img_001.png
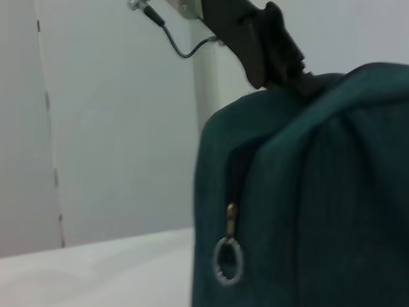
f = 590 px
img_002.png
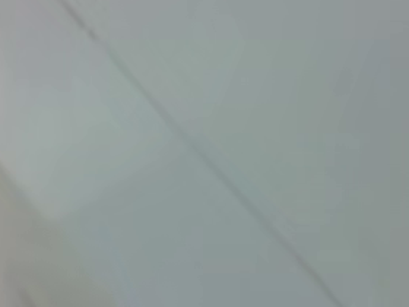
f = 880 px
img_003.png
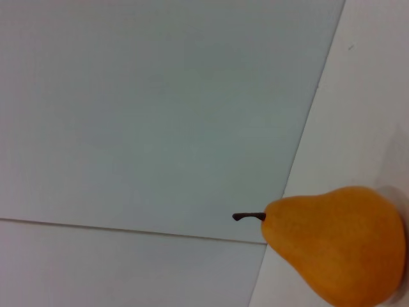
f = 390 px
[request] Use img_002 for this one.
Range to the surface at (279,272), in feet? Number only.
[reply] 2
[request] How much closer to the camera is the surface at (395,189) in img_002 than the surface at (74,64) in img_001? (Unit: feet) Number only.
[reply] 3
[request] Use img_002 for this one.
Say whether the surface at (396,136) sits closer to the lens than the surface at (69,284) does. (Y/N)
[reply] Y
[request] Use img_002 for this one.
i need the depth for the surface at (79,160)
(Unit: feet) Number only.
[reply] 3
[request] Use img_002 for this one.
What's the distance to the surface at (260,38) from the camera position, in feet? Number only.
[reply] 2
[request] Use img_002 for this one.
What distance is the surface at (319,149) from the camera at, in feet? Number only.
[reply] 2
